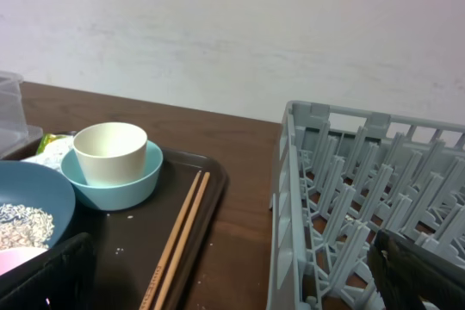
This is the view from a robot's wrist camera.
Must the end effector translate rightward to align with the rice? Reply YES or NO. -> NO
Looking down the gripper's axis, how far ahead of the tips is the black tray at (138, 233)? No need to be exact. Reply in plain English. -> Approximately 17 cm.
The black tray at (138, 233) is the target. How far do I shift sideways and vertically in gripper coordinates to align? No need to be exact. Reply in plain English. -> The gripper should go 10 cm to the left and 14 cm down.
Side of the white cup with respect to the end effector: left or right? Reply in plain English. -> Pretty sure it's left.
